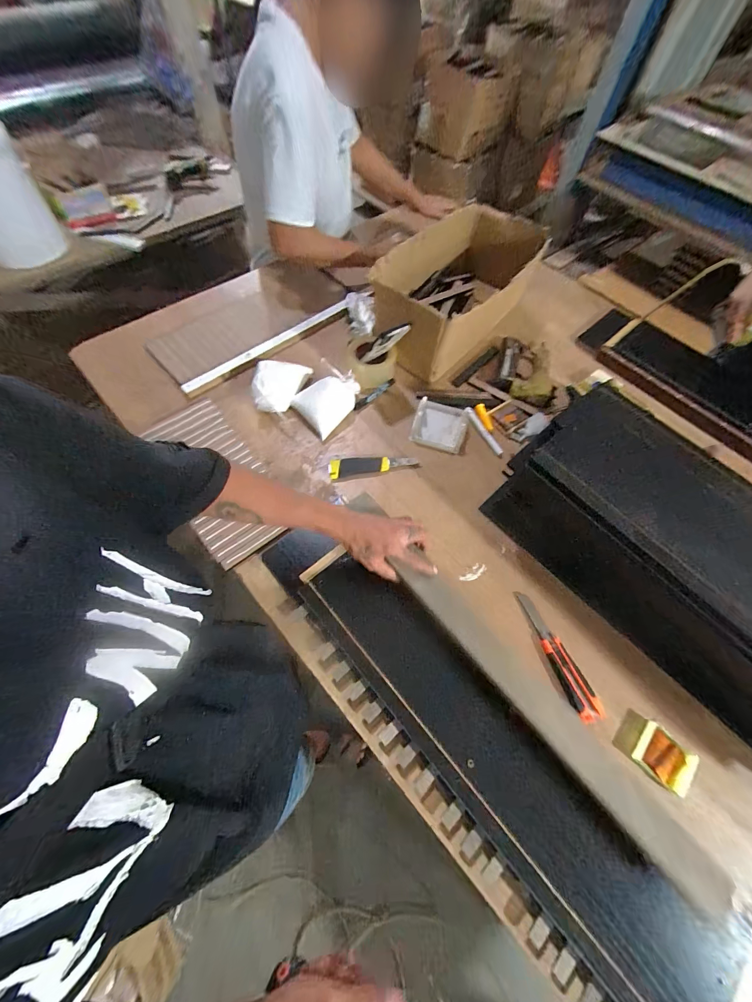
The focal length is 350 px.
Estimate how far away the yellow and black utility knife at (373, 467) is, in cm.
71.1
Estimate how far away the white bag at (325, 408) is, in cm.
75.9
